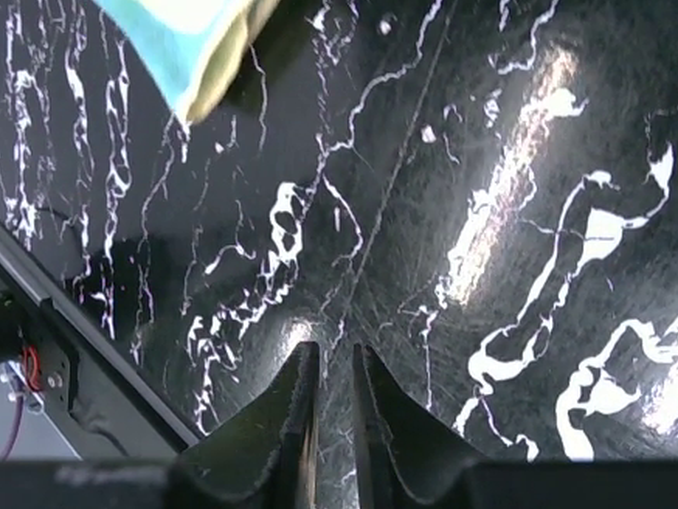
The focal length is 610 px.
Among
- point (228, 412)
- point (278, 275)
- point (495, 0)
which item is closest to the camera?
point (228, 412)

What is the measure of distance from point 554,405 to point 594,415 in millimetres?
16

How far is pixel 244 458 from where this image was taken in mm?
79

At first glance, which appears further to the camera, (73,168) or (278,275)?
(73,168)

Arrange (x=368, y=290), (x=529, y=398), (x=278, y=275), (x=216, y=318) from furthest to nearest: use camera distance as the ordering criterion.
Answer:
(x=216, y=318), (x=278, y=275), (x=368, y=290), (x=529, y=398)

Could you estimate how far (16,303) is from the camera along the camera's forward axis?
55.6 cm

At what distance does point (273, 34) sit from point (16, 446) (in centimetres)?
59.0

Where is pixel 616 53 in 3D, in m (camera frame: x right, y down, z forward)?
(0.092, -0.066, 0.201)

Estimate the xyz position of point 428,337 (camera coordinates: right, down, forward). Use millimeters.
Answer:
(41, 38, 274)

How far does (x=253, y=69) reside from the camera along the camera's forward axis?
311mm

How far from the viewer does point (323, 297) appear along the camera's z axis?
1.025 ft

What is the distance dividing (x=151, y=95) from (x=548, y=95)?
0.247 metres

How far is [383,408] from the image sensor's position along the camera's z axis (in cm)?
9.5

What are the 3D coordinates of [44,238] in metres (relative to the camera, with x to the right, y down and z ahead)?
(-0.250, -0.014, 0.514)

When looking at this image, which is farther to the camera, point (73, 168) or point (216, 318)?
point (73, 168)

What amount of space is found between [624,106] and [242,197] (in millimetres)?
201

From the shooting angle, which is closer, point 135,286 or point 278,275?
point 278,275

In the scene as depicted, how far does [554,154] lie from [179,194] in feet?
0.768

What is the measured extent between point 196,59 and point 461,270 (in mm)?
162

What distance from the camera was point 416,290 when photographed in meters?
0.273

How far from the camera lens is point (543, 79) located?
21.8 cm

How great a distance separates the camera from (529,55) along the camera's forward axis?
8.65 inches

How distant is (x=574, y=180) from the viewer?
218mm
